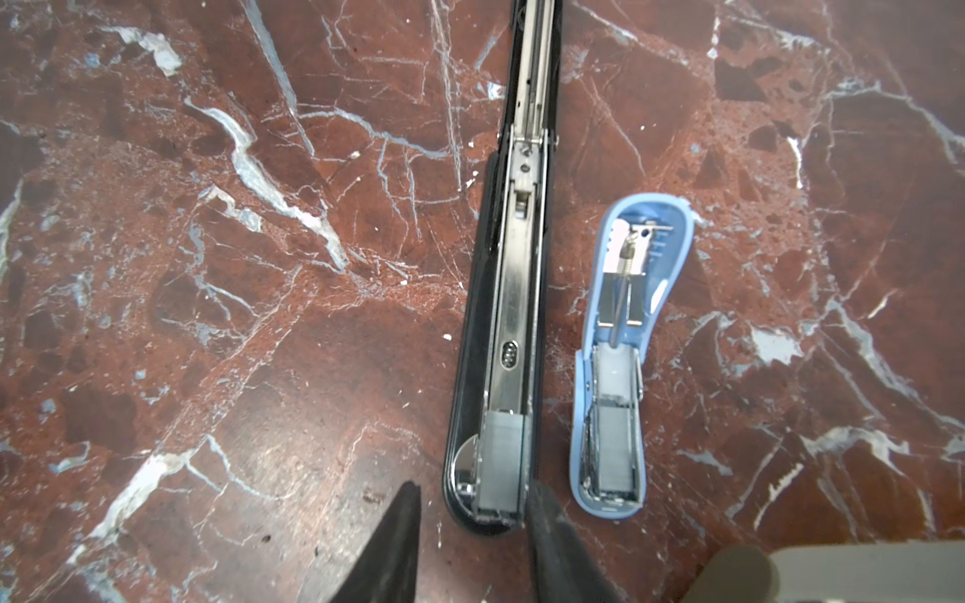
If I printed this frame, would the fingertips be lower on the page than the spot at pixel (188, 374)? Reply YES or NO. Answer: YES.
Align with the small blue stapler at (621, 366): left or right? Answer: Looks like right.
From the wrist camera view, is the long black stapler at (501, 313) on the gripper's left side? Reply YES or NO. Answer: NO
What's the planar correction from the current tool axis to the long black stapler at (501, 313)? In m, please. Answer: You'd move 0.01 metres right and 0.03 metres up.
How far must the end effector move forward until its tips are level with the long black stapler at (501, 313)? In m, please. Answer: 0.05 metres ahead.
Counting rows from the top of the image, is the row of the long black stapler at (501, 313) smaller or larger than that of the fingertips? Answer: The row number is smaller for the long black stapler at (501, 313).
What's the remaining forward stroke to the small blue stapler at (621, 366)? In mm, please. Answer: About 45 millimetres.
